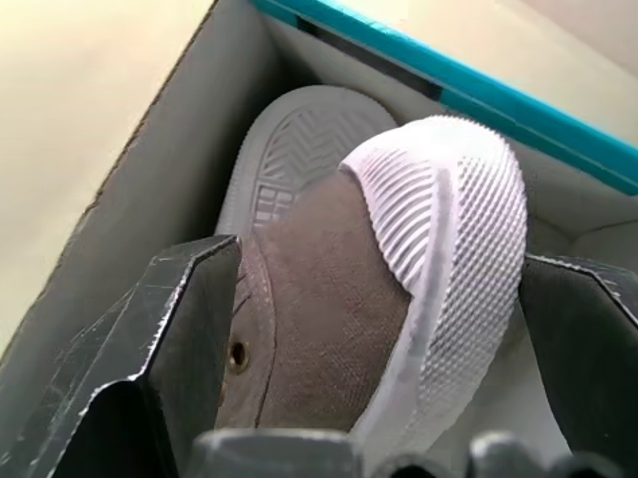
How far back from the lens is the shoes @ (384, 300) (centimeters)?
9.3 cm
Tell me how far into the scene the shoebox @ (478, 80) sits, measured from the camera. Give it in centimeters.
12.6 cm
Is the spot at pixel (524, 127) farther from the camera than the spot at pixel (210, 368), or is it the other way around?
the spot at pixel (524, 127)
